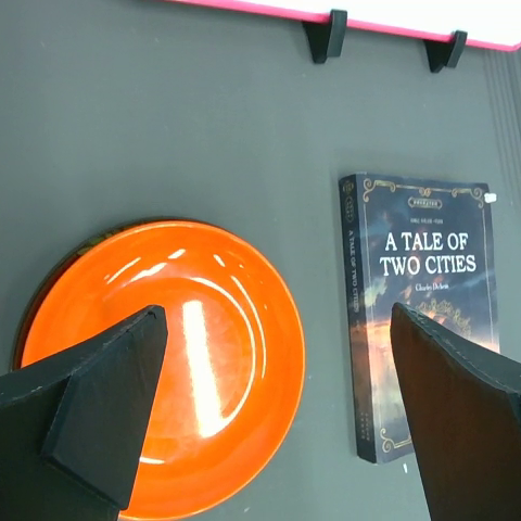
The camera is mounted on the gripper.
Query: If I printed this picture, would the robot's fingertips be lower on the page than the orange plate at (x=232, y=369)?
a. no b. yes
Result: a
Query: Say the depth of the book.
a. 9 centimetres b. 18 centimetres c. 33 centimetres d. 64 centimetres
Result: c
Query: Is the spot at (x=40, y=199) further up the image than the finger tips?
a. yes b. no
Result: a
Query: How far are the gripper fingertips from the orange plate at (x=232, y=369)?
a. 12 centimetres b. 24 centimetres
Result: a
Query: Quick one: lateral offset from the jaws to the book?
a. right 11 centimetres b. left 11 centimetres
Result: a
